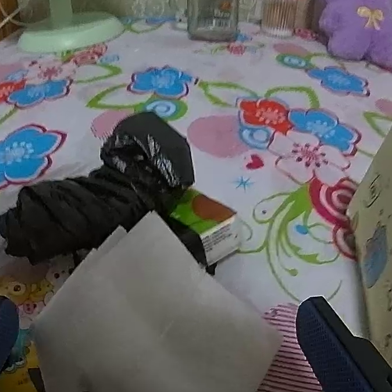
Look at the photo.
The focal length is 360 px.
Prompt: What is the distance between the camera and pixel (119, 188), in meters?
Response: Pixel (119, 188) sits about 0.166 m away.

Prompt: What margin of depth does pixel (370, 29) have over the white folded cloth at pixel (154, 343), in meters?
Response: Estimated 0.324 m.

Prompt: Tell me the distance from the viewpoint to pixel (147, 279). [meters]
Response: The camera is 0.130 m from pixel (147, 279).

